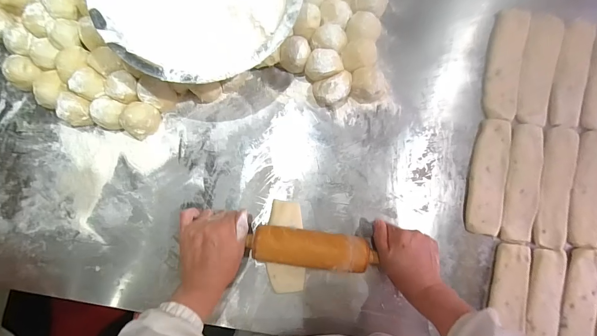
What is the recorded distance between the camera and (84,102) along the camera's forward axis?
494 millimetres

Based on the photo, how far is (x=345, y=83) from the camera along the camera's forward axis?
1.646 feet

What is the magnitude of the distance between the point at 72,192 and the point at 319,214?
399 millimetres

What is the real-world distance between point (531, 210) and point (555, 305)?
0.500ft

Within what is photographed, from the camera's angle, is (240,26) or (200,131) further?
(200,131)

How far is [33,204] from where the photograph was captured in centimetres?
52.2

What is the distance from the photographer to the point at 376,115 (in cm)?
54.2

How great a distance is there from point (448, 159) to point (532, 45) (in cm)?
24.5

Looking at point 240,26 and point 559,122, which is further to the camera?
point 559,122

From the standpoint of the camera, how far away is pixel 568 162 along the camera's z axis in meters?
0.54

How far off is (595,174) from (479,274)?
0.834 feet

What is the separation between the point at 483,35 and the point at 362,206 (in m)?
0.37

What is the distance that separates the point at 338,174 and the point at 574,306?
1.389 feet

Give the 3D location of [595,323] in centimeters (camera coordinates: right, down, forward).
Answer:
(46.8, 24.5, 51.1)

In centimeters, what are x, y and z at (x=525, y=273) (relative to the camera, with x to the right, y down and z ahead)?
(36.2, 16.8, 51.9)

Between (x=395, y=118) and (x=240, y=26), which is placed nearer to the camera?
(x=240, y=26)

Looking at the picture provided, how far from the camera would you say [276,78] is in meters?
0.54

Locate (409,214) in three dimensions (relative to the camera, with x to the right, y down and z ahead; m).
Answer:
(0.181, 0.076, 0.531)

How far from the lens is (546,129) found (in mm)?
546

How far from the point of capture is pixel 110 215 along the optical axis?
51.9cm

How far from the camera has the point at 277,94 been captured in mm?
542
